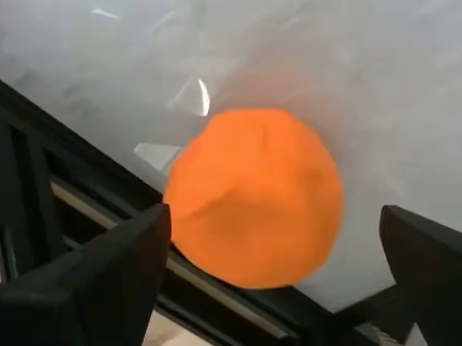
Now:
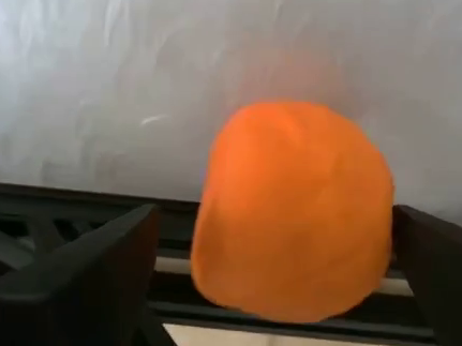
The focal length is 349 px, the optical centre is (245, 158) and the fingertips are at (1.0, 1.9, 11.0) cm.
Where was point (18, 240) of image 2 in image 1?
out of view
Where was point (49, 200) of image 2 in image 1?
[15, 108]
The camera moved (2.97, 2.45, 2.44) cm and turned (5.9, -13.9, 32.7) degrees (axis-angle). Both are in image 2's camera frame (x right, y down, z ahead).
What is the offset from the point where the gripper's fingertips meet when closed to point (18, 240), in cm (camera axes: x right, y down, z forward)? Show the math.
Match in image 1: out of view, so can't triangulate
Estimated depth ≈ 16.2 cm
Right of the camera ≈ -10.7 cm
Down from the camera ≈ 3.9 cm
From the fingertips = (right, down, depth) - fingertips = (-10.7, 3.9, 16.2) - (1.0, 1.9, 11.0) = (-11.7, 2.0, 5.2) cm
Would closing now pinch that exact spot? no
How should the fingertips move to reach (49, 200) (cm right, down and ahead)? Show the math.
Match in image 1: (15, 108)
Lens distortion: small
Corrected for the turn = (15, 108) rotated by (-5.9, 13.9, -32.7) degrees = (134, 242)
Disparity in x = 134 - 49 = 85 px
Pixels from centre = 134 - 245 = -111 px
Depth = (focal length · move right - pixels from centre · move ahead) / disparity = (349 · 2.97 - (-111) · 2.44) / 85 = (1036.53 - (-270.84)) / 85 = 1307.37 / 85 = 15.4 cm
Right of the camera = (x - centre x) · depth / focal length = (49 - 245) · 15.4 / 349 = -8.6 cm
Down from the camera = (y - centre y) · depth / focal length = (200 - 158) · 15.4 / 349 = 1.9 cm
From the fingertips = (right, down, depth) - fingertips = (-8.6, 1.9, 15.4) - (1.0, 1.9, 11.0) = (-9.6, 0.0, 4.4) cm
Would closing now pinch that exact spot? no
